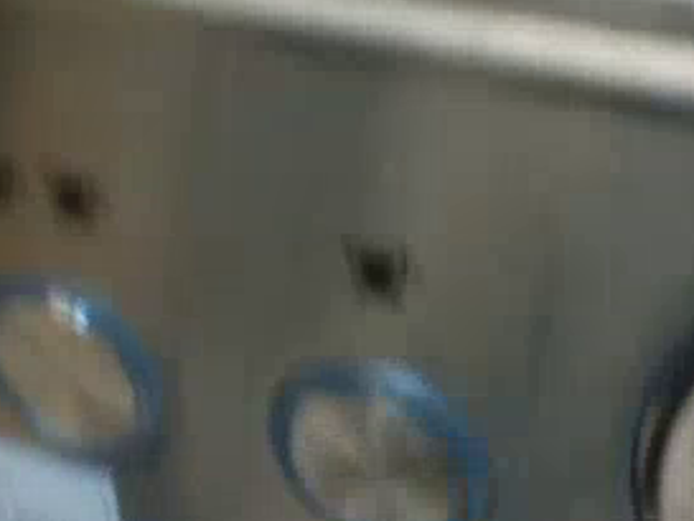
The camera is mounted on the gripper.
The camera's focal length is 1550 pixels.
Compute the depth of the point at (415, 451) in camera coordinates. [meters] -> Approximately 0.122 meters.
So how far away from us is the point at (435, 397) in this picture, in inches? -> Estimated at 4.7 inches.
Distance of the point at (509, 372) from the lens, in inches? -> 4.5 inches.
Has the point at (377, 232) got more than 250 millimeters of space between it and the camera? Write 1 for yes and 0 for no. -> 0
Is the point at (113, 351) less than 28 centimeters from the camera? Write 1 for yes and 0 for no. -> 1
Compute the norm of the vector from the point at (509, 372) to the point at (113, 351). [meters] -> Best guess: 0.036 meters.
